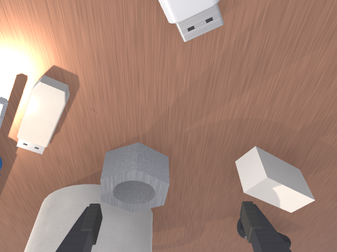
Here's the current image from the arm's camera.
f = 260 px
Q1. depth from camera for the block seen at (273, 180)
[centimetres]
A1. It's 14.4 cm away.

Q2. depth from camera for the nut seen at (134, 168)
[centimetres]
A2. It's 13.9 cm away.

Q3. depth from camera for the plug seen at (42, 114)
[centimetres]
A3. It's 12.7 cm away.

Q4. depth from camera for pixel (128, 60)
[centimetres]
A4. It's 11.7 cm away.

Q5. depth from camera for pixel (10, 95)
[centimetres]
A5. It's 12.8 cm away.

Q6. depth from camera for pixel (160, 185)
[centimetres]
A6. It's 14.8 cm away.

